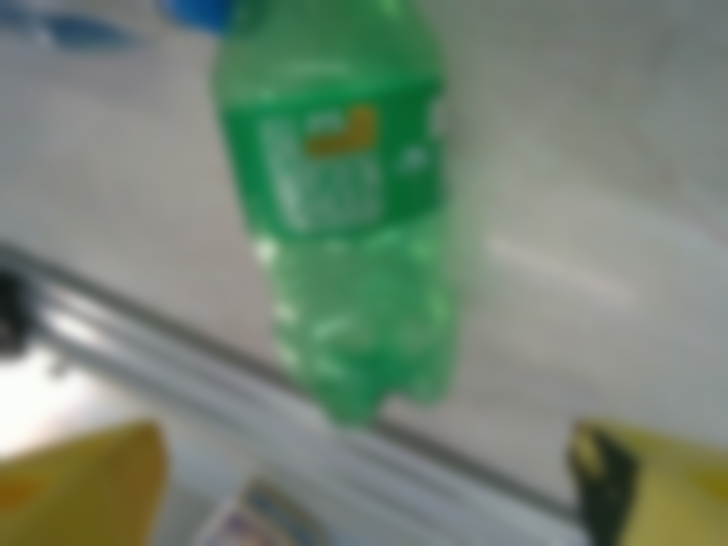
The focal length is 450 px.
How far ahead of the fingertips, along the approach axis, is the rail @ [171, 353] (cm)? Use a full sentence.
Along the tool axis, the rail @ [171, 353] sits beyond the tool tip by 14.1 cm.

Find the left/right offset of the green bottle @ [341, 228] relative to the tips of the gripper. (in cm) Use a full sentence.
The lateral move that lines the hand up with the green bottle @ [341, 228] is 0.6 cm left.

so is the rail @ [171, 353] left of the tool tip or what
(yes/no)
yes

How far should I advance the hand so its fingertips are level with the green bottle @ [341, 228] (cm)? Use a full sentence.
In the pointing direction, the distance still to close between the jaws and the green bottle @ [341, 228] is 3.2 cm.

